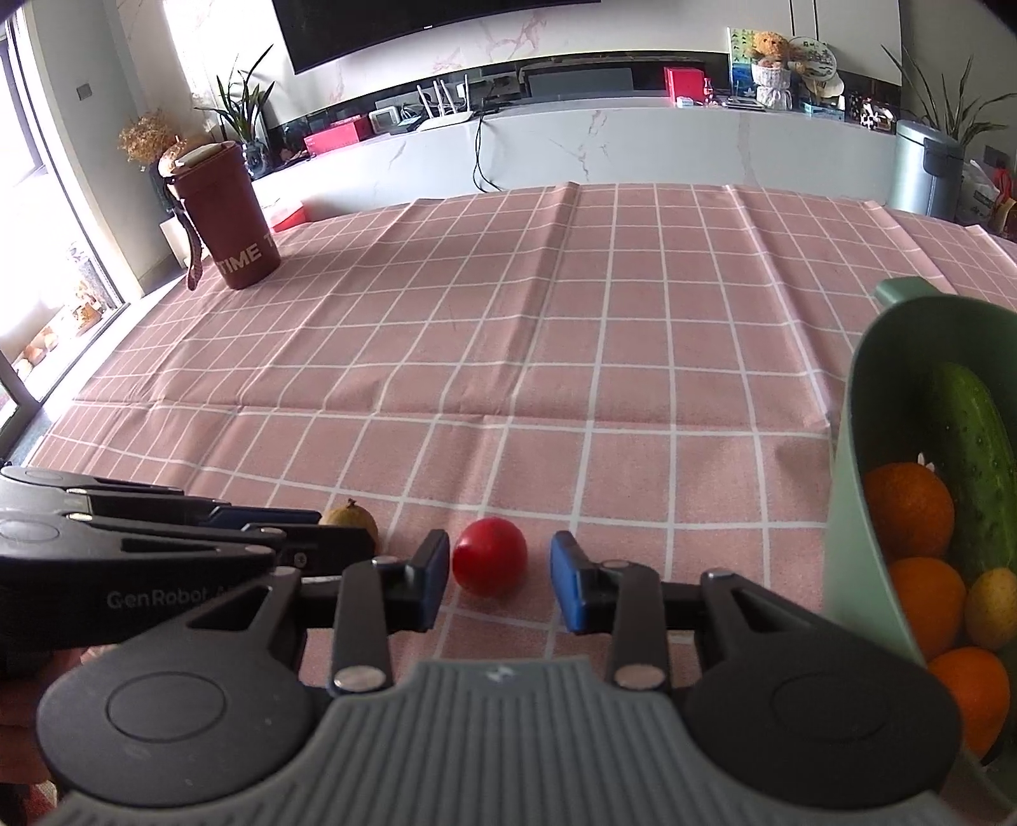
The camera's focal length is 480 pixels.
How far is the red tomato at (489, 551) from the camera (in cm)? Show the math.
Actual size ≈ 3.0 cm
Edges: (487, 598), (492, 516)
Size in the image = √((492 - 487)² + (598 - 516)²) = 82 px
Distance = focal length × actual size / size in the image = 480 × 3.0 / 82 = 17.6 cm
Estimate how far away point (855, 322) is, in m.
0.238
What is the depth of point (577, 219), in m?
0.391
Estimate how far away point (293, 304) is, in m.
0.388
